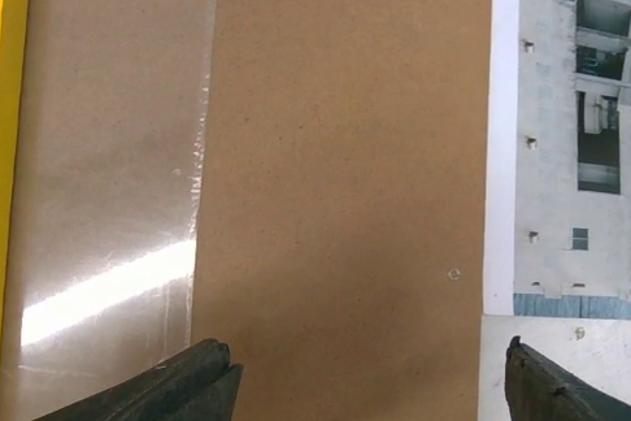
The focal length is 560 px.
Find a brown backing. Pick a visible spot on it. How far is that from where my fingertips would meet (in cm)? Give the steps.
Where the fingertips would meet: pixel (365, 353), depth ~ 14.9 cm
Brown backing: pixel (340, 226), depth ~ 20.8 cm
Forward = object depth - fingertip depth = 20.8 - 14.9 = 5.9 cm
Right of the fingertips ~ -1.1 cm
Down from the fingertips ~ -4.0 cm
Total distance = sqrt(forward**2 + right**2 + down**2) = sqrt(5.9**2 + (-1.1)**2 + (-4.0)**2) = 7.2 cm
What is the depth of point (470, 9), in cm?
22.5
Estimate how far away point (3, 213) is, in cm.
16.7
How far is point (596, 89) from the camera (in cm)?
24.6
